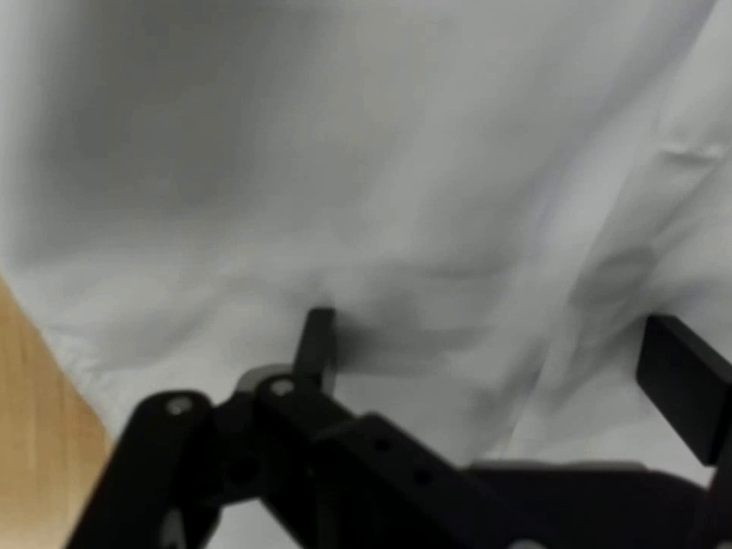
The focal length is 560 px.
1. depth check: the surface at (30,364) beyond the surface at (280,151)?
yes
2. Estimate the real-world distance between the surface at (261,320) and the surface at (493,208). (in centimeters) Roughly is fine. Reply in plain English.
I get 7 cm.
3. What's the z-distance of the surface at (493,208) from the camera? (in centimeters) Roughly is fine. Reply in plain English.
Depth: 14 cm.
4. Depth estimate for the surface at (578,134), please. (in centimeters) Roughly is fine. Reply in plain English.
Around 14 cm.
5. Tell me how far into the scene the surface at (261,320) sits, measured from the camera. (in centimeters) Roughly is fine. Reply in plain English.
Close to 16 cm.
